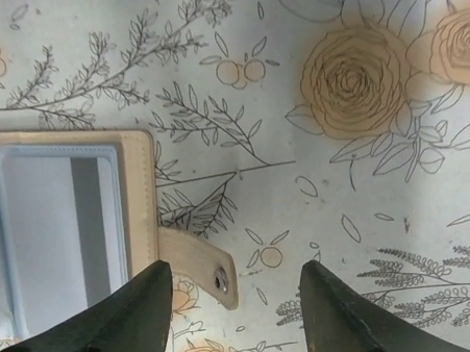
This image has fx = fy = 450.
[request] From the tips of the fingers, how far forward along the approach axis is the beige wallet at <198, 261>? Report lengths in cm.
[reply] 2.9 centimeters in the pointing direction.
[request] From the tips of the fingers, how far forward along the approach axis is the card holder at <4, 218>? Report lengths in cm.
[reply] 5.2 centimeters in the pointing direction.
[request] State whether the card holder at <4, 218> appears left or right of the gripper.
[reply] Left, no doubt.
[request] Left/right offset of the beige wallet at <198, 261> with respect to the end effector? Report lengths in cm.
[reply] Best guess: 1.6 centimeters to the left.
